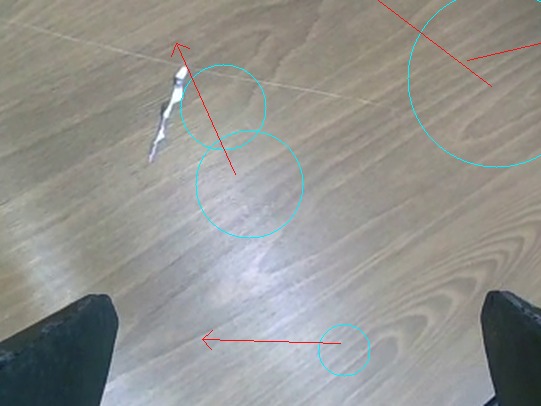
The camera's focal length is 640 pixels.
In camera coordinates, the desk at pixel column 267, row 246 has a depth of 313 mm.
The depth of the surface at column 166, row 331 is 289 mm.
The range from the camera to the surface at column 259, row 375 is 306 mm.
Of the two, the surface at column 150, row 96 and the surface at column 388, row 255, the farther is the surface at column 388, row 255.
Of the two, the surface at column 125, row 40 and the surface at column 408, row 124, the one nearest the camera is the surface at column 125, row 40.
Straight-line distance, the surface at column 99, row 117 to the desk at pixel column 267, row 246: 97 mm.
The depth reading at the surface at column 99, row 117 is 285 mm.
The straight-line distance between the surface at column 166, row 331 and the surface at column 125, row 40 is 131 mm.
